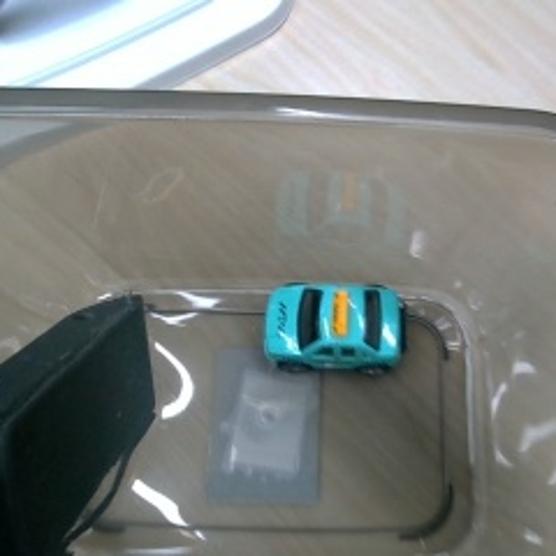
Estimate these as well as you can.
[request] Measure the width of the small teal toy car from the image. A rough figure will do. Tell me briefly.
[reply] 4 cm, roughly.
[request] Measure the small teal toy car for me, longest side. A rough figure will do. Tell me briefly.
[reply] Probably 6 cm.
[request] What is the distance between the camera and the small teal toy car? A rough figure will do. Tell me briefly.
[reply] Somewhere near 22 cm.
